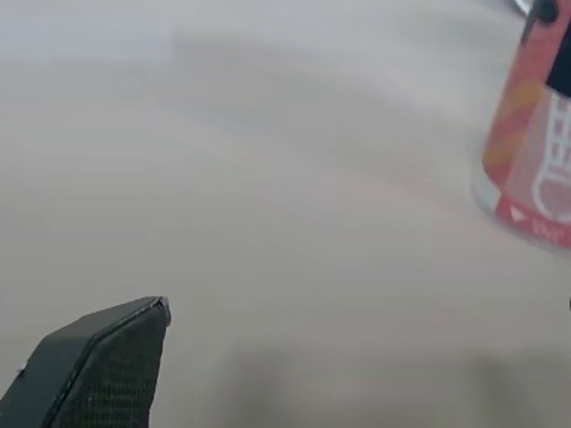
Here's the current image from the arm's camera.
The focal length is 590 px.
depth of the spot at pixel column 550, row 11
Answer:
The depth is 6.8 in.
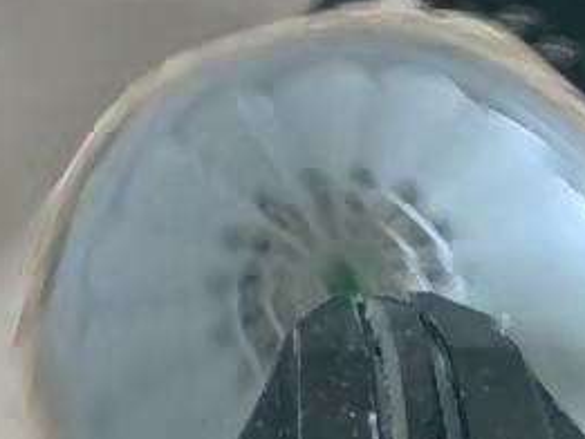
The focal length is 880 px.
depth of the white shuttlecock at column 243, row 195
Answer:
The depth is 4.8 in.
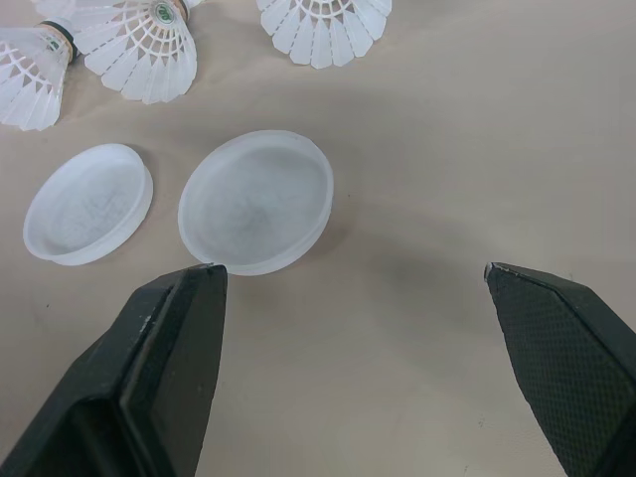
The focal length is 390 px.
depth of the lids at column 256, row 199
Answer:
The depth is 6.7 in.
